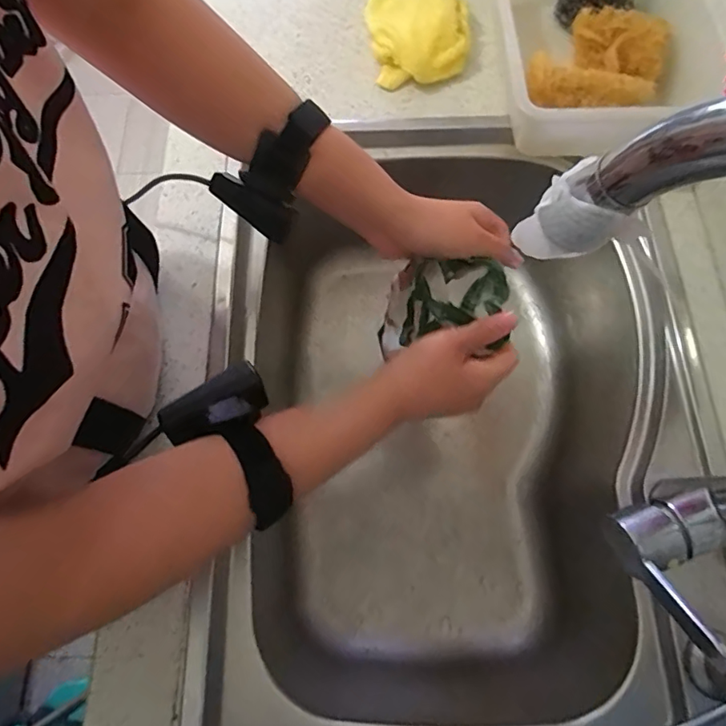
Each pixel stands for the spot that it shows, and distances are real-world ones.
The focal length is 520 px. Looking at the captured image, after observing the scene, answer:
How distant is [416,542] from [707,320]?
0.37 m

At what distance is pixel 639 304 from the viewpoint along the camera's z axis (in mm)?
475

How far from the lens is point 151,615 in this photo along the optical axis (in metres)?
0.41

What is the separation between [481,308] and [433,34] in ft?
1.05

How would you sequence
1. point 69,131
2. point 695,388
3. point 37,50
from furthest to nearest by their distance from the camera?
point 695,388, point 69,131, point 37,50

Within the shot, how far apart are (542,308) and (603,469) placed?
199 millimetres

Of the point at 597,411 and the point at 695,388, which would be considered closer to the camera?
the point at 695,388

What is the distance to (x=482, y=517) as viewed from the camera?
2.008 ft

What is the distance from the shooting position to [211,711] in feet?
1.26

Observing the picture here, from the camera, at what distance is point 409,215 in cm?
37.2

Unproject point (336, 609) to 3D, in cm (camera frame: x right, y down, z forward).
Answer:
(-2.8, 25.7, 56.6)

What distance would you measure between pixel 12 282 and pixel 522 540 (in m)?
0.55

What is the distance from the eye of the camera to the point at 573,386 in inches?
23.85

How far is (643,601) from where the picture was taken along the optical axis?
41.9cm

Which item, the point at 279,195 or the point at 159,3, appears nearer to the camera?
the point at 159,3

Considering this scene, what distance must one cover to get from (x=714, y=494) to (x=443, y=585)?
31.5 cm

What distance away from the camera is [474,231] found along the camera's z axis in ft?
1.29

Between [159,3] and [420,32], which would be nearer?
[159,3]

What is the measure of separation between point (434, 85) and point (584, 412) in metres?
0.40

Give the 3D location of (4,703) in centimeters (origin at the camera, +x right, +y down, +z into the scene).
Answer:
(-62.9, 59.2, 94.9)

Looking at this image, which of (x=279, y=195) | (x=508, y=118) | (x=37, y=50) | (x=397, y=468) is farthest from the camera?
(x=397, y=468)

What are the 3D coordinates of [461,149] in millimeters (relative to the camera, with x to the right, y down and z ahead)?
(104, -226, 530)

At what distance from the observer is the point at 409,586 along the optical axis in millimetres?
581
